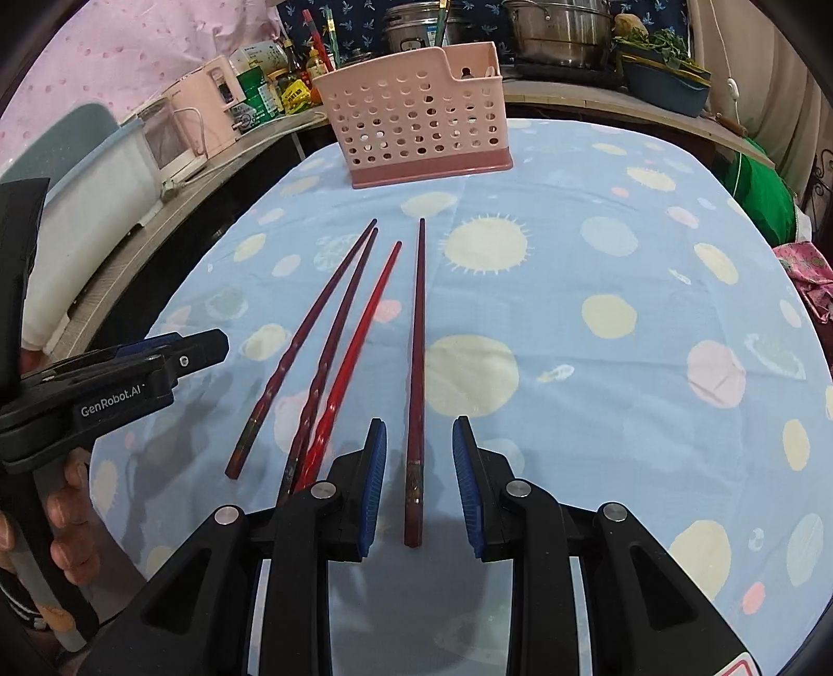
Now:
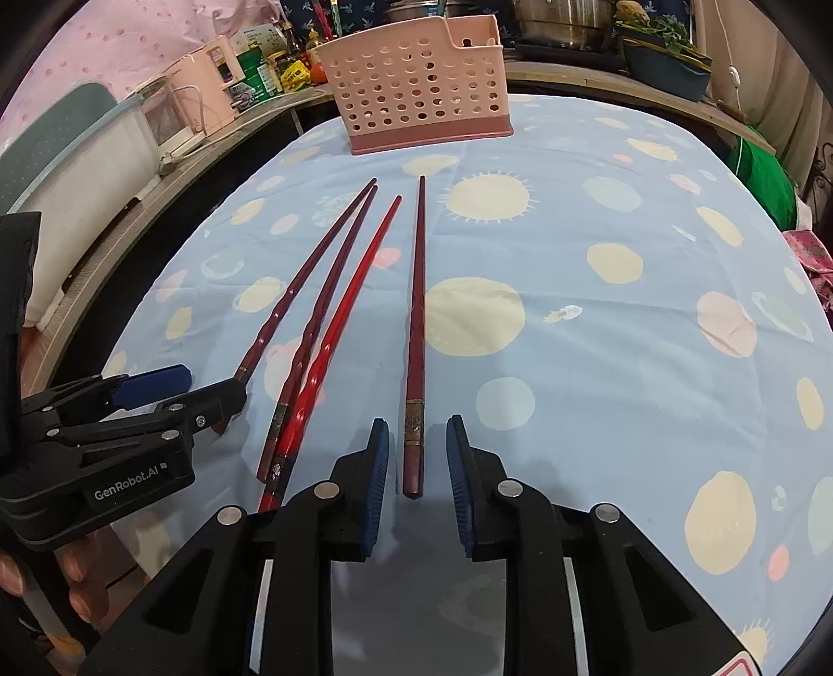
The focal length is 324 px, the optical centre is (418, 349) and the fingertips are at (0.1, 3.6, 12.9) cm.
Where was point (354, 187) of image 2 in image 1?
[355, 228]
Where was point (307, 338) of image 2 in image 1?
[314, 394]
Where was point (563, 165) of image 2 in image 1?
[560, 204]
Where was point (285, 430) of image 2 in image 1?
[296, 483]
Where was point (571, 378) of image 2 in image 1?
[559, 439]
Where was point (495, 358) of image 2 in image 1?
[489, 419]
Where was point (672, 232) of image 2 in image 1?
[666, 275]
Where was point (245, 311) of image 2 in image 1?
[252, 359]
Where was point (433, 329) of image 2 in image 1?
[432, 389]
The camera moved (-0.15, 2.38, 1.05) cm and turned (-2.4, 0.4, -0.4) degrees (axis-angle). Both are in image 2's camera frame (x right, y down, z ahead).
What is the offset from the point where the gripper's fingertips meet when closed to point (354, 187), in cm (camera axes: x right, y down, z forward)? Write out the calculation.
In image 1: (355, 228)
Lens distortion: too large to triangulate
Estimated depth ~ 26.2 cm
Right of the camera ~ -5.8 cm
Down from the camera ~ -14.6 cm
From the fingertips = (right, down, depth) - fingertips = (-5.8, -14.6, 26.2) - (0.1, 3.6, 12.9) = (-5.9, -18.2, 13.3) cm
Between the fingers? no
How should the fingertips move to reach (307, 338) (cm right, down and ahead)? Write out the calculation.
In image 1: (314, 394)
Lens distortion: small
Corrected for the turn = (314, 394) rotated by (2.4, -0.4, 0.4) degrees = (312, 380)
Parallax in y = 380 - 338 = 42 px
Pixels from centre = 380 - 349 = 31 px
Depth = (focal length * move down - pixels from centre * move ahead) / parallax = (324 * 2.38 - 31 * 1.05) / 42 = (771.12 - 32.55) / 42 = 738.57 / 42 = 17.6 cm
Right of the camera ~ -6.3 cm
Down from the camera ~ -0.6 cm
From the fingertips = (right, down, depth) - fingertips = (-6.3, -0.6, 17.6) - (0.1, 3.6, 12.9) = (-6.4, -4.2, 4.7) cm
Between the fingers? no
